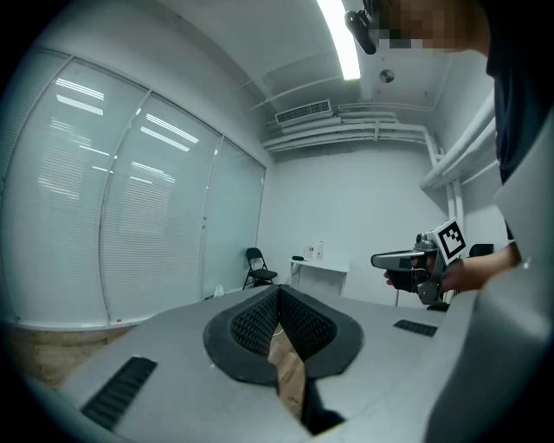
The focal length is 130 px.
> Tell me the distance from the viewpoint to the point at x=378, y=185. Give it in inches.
70.7
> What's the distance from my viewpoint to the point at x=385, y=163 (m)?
1.758
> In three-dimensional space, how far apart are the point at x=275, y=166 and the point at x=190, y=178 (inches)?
74.9
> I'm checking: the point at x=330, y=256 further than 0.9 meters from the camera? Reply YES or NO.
YES
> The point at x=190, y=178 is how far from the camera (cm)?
131.7
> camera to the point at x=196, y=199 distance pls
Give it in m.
1.412
